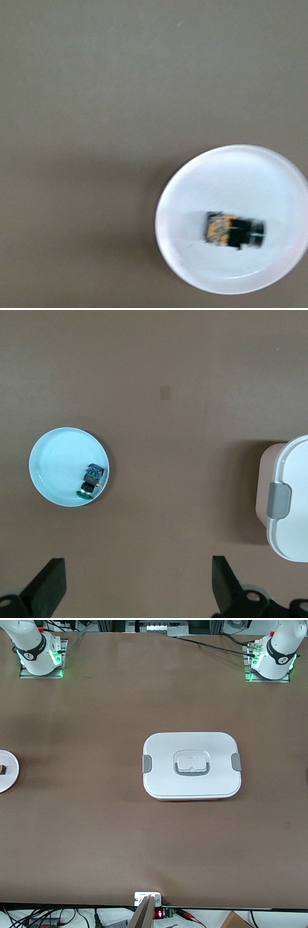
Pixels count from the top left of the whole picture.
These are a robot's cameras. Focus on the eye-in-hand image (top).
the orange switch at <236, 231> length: 6.6 cm
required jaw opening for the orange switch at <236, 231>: 3.7 cm
